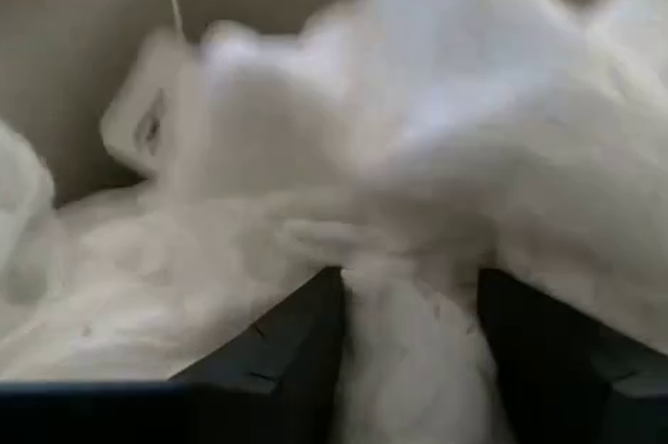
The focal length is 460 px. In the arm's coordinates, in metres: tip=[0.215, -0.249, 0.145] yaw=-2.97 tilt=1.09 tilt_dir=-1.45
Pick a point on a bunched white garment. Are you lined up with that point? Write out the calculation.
Bunched white garment: pixel (392, 235)
Going straight down, the gripper lands at: (415, 287)
Offset right in the image ≈ -0.007 m
Offset up in the image ≈ 0.001 m
Image right, in the arm's axes = (cos(yaw), sin(yaw)) = (cos(-2.97), sin(-2.97)) = (-0.985, -0.171)
Image up, in the arm's axes = (-sin(yaw), cos(yaw)) = (0.171, -0.985)
Move = offset right × image right + offset up × image up = -0.007 × (-0.985, -0.171) + 0.001 × (0.171, -0.985) = (0.007, 0.000) m
New position = tip + move = (0.215, -0.249) + (0.007, 0.000) = (0.222, -0.249) m
Distance to move = √(0.007² + 0.000²) = 0.007 m
Lined up (within 0.02 m)? 0.007 < 0.02, so yes
